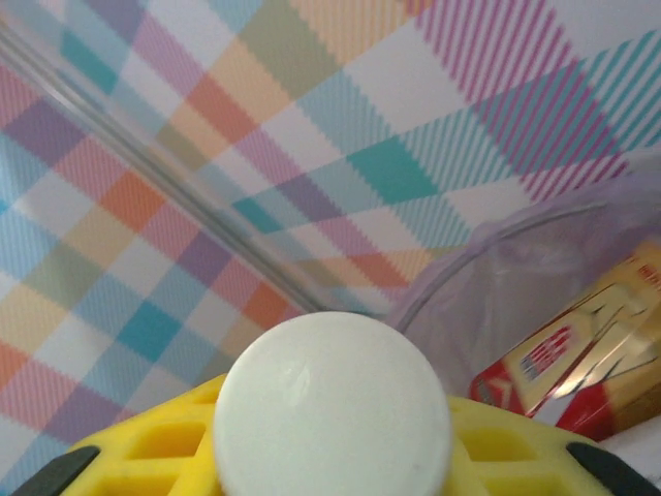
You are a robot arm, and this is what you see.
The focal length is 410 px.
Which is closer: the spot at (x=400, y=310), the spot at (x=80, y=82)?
the spot at (x=400, y=310)
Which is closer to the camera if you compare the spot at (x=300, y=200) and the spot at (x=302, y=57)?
the spot at (x=302, y=57)
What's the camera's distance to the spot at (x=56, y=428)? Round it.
about 26 inches
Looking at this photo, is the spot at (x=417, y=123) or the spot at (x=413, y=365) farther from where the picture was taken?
the spot at (x=417, y=123)
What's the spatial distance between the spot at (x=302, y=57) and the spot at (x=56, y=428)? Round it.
about 27 inches
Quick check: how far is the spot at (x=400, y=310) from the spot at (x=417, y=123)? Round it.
about 7 inches
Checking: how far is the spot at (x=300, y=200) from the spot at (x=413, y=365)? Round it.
about 23 inches
